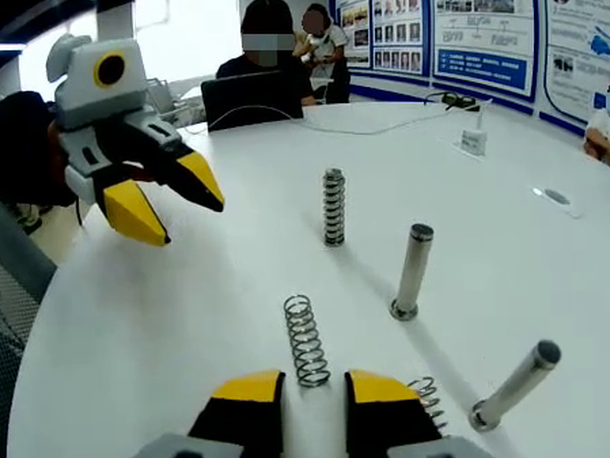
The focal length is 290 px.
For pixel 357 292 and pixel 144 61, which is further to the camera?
pixel 144 61

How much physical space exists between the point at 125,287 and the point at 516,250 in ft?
1.041

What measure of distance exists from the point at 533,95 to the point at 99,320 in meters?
2.436

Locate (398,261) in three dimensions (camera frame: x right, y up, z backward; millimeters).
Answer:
(67, -23, -195)

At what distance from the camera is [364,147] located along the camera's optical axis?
0.425 m

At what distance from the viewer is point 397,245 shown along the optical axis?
0.212 metres

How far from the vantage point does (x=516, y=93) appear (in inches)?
60.95

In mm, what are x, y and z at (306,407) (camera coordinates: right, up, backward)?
(0, -81, -112)

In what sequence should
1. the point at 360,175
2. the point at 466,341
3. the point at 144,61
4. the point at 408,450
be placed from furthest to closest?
the point at 144,61, the point at 360,175, the point at 466,341, the point at 408,450

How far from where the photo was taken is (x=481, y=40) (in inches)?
64.50

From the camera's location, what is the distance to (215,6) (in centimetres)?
319.0

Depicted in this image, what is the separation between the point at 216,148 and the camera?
18.63 inches

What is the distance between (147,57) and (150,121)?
14.923 feet

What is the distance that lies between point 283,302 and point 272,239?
68mm

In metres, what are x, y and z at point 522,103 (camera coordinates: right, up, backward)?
(1.627, 0.970, -1.544)

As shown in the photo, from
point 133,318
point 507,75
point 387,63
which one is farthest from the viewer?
point 387,63

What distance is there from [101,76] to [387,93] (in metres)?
3.606

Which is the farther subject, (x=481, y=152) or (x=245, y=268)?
(x=481, y=152)

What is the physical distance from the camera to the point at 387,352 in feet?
0.440

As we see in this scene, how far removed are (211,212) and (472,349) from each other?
0.250 m

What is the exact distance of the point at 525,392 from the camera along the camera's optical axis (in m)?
0.068

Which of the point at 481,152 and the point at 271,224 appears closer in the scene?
the point at 271,224

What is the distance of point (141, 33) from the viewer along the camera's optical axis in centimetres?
301.3
